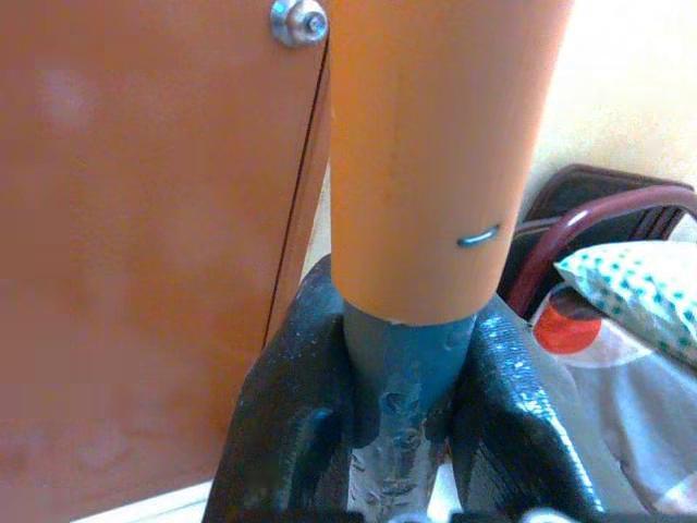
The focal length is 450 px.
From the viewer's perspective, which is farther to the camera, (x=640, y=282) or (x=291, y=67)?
(x=640, y=282)

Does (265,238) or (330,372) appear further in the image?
(265,238)

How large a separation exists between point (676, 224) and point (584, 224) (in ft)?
1.270

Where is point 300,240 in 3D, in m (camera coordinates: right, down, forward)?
(-0.089, -0.033, 0.719)

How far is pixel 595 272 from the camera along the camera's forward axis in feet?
2.746

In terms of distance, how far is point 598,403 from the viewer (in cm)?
81.5

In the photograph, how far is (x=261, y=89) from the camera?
21.91 inches

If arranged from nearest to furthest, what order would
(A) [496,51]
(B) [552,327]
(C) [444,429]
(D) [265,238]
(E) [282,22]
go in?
(A) [496,51] < (C) [444,429] < (E) [282,22] < (D) [265,238] < (B) [552,327]

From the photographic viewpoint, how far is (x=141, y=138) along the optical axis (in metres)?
0.516

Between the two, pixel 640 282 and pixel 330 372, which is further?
pixel 640 282

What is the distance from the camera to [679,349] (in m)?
0.744

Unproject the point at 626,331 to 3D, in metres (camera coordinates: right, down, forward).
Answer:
(0.496, 0.130, 0.806)

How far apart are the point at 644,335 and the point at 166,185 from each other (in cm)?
82.1

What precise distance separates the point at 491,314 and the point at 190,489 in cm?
101.3

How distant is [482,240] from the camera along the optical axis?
61 millimetres

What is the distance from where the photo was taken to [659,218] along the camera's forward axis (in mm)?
1052

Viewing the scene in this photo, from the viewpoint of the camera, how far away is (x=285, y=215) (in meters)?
0.685

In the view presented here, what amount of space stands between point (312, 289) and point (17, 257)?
58.4 cm

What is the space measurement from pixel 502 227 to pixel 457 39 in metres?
0.026

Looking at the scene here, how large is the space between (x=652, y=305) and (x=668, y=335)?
0.053 meters

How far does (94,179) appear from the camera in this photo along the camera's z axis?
0.513 m

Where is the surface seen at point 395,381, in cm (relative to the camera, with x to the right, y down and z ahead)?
(0.6, 1.8, 6.6)

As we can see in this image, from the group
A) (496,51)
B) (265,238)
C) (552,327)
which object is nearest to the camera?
(496,51)
